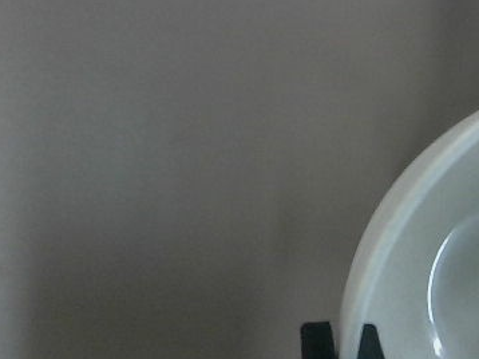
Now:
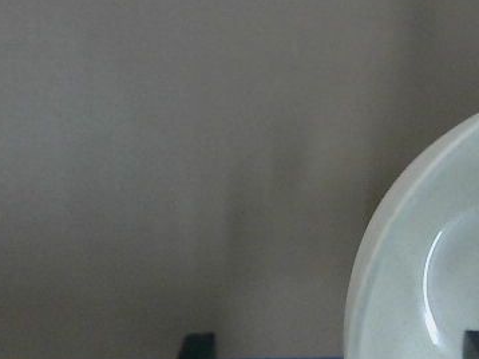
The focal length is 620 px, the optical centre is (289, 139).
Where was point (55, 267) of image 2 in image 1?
[95, 312]
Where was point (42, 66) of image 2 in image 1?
[105, 135]
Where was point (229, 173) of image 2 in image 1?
[256, 242]
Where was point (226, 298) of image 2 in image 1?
[242, 354]
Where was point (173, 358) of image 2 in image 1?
out of view
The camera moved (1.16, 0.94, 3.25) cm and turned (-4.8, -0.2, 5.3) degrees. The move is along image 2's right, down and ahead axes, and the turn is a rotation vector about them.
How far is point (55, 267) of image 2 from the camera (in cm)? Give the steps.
Match in image 1: (95, 312)
Lens distortion: small
Without the rotation = (95, 312) rotated by (4.8, 0.2, -5.3) degrees = (115, 274)
Shift in x = 115 - 55 = 60 px
Pixels from centre = 115 - 289 = -174 px
Depth = (focal length * move right - pixels from centre * move ahead) / shift = (620 * 1.16 - (-174) * 3.25) / 60 = (719.2 - (-565.5)) / 60 = 1284.7 / 60 = 21.4 cm
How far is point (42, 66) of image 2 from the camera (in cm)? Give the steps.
Match in image 1: (105, 135)
Lens distortion: small
Without the rotation = (105, 135) rotated by (4.8, 0.2, -5.3) degrees = (105, 100)
Shift in x = 105 - 42 = 63 px
Pixels from centre = 105 - 289 = -184 px
Depth = (focal length * move right - pixels from centre * move ahead) / shift = (620 * 1.16 - (-184) * 3.25) / 63 = (719.2 - (-598)) / 63 = 1317.2 / 63 = 20.9 cm
